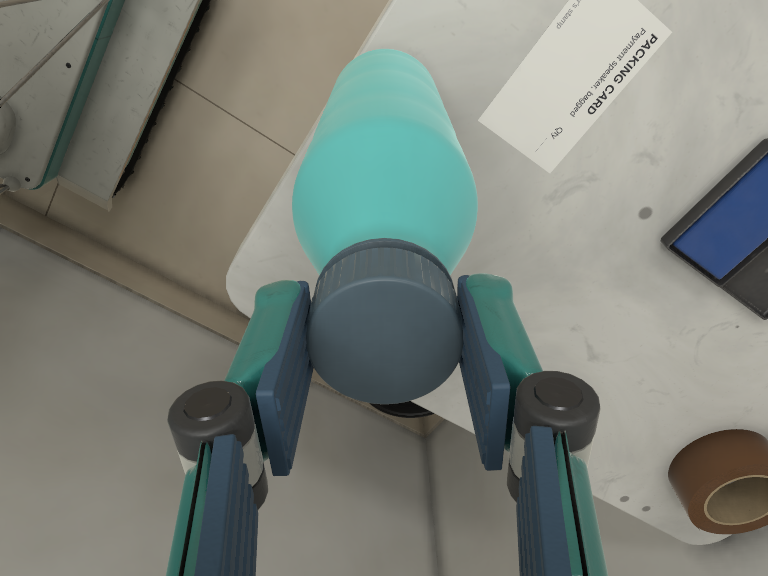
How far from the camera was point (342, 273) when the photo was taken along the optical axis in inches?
5.23

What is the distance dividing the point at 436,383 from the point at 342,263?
0.130 ft

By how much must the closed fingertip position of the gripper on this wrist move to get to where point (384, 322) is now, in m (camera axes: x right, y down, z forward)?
(0.000, -0.006, -0.003)

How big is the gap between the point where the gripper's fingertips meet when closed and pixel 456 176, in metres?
0.078

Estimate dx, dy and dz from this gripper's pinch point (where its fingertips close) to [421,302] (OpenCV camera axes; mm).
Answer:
(9, -11, -6)

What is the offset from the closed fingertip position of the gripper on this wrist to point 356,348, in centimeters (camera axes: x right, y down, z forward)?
(-0.7, 0.0, 0.1)

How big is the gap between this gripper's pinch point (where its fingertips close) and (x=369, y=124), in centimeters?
8.9

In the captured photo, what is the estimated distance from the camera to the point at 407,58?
0.330m

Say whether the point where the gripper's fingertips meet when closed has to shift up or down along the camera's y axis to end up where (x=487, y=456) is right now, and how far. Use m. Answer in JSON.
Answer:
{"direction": "down", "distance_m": 0.020}

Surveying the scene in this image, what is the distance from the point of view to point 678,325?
523 millimetres

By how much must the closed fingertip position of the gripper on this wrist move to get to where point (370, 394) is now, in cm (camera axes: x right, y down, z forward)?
(-0.4, 1.3, 0.8)

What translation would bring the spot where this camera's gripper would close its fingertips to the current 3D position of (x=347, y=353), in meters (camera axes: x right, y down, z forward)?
(-0.009, 0.002, 0.001)

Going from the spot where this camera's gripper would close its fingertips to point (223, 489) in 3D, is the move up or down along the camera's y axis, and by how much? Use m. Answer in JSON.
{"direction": "down", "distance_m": 0.017}

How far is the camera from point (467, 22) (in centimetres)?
38.7

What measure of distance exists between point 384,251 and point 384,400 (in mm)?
40

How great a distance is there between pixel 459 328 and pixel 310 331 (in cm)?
3.7

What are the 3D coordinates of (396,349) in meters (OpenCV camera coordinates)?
(0.003, 0.015, 0.136)

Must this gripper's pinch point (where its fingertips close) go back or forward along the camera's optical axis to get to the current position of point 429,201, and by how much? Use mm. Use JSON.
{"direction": "forward", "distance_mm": 34}

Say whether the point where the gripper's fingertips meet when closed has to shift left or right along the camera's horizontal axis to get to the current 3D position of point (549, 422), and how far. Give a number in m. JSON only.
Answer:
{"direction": "right", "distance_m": 0.029}

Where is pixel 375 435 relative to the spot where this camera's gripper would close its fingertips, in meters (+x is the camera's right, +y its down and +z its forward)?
(-0.022, 0.360, 1.245)
